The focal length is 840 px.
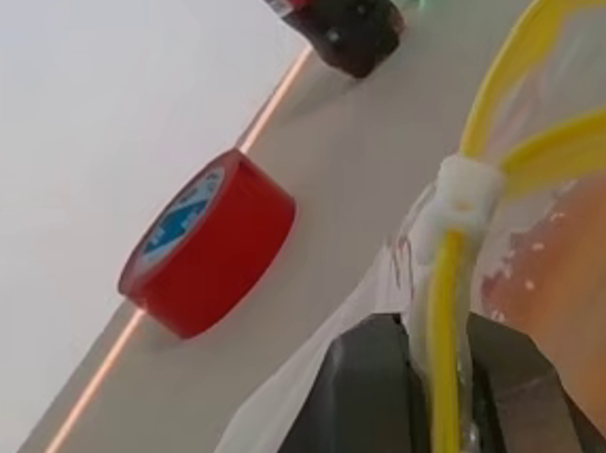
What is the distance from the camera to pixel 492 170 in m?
0.08

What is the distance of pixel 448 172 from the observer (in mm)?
83

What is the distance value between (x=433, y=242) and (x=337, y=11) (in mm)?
469

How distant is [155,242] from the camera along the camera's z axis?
0.52 meters

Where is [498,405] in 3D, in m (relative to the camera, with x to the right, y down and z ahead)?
(0.017, 0.015, 0.070)

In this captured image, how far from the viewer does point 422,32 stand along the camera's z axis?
0.52 m

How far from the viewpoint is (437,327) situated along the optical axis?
75 mm

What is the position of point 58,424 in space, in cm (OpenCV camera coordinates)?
(-17.1, 14.0, 58.3)

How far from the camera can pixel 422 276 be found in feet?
0.26

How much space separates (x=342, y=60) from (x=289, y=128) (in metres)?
0.09

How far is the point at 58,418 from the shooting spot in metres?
0.59

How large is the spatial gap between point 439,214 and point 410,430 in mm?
23

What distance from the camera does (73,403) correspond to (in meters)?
0.59

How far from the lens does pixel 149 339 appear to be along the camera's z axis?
55.5 centimetres

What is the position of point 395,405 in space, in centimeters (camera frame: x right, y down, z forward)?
(0.8, 1.5, 7.0)

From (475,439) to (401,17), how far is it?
51.9 centimetres
